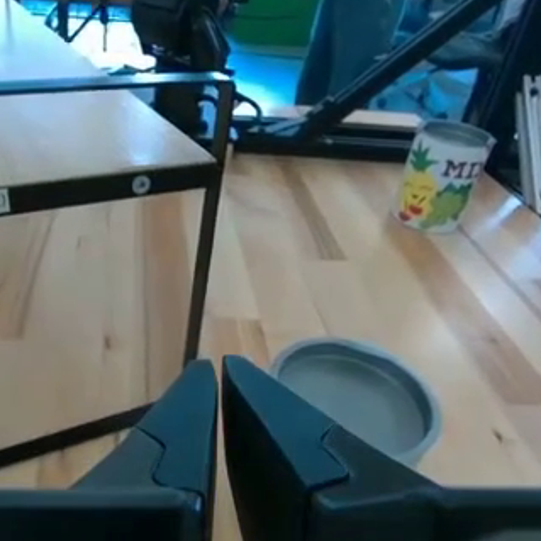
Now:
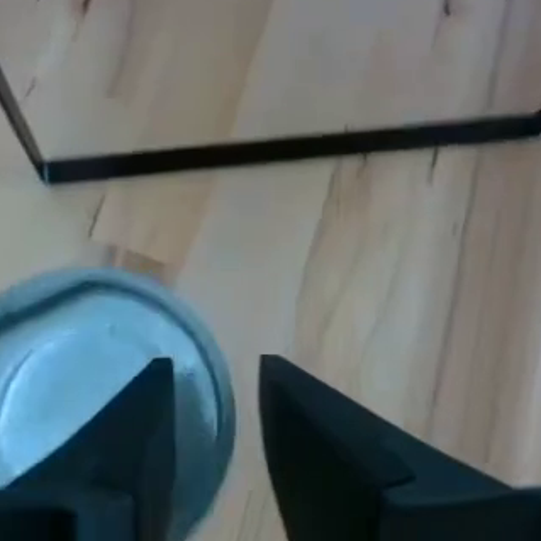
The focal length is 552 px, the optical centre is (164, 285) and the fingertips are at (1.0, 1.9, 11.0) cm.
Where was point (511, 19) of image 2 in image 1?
[151, 344]
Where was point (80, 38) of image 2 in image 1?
out of view
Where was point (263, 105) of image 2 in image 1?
out of view
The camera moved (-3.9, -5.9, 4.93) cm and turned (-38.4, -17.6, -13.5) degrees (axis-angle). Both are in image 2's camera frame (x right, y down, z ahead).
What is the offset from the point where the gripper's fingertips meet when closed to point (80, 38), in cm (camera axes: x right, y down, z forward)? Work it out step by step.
Match in image 1: out of view, so can't triangulate
Estimated depth ~ 23.9 cm
Right of the camera = (x - centre x) * depth / focal length = (80 - 164) * 23.9 / 552 = -3.6 cm
Down from the camera = (y - centre y) * depth / focal length = (38 - 285) * 23.9 / 552 = -10.7 cm
From the fingertips = (right, down, depth) - fingertips = (-3.6, -10.7, 23.9) - (1.0, 1.9, 11.0) = (-4.6, -12.6, 12.9) cm
Between the fingers? no
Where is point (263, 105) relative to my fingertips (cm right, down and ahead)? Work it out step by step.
Match in image 1: out of view, so can't triangulate
Estimated depth ~ 22.6 cm
Right of the camera = (x - centre x) * depth / focal length = (263 - 164) * 22.6 / 552 = 4.1 cm
Down from the camera = (y - centre y) * depth / focal length = (105 - 285) * 22.6 / 552 = -7.4 cm
From the fingertips = (right, down, depth) - fingertips = (4.1, -7.4, 22.6) - (1.0, 1.9, 11.0) = (3.1, -9.3, 11.6) cm
Between the fingers? no
